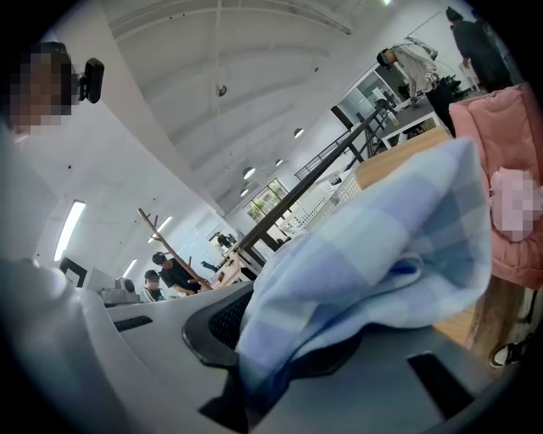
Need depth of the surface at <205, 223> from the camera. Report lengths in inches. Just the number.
185.4
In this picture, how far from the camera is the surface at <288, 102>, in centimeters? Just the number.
373.4
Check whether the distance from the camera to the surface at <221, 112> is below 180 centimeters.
No.
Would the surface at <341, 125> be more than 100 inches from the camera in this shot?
Yes.
